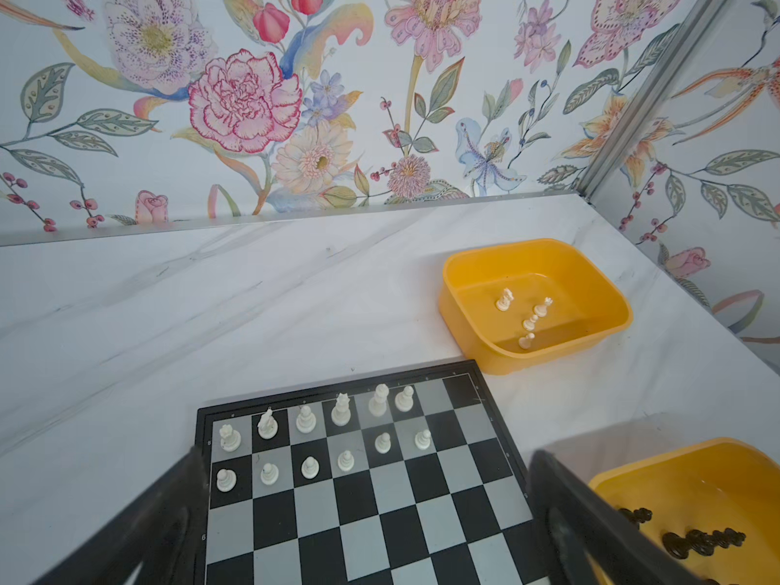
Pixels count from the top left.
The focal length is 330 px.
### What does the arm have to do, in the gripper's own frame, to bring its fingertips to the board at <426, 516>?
5.5 centimetres to the right, then 22.1 centimetres down, then 11.5 centimetres forward

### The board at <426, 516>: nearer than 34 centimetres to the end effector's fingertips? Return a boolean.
True

